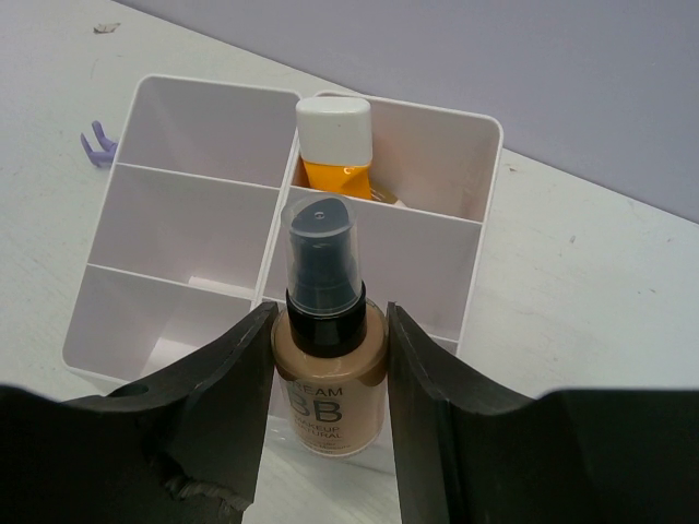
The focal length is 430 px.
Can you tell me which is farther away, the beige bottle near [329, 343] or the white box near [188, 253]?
white box

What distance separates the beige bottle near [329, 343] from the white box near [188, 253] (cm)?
20

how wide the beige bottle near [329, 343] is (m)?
0.03

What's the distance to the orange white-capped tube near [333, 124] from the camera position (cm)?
19

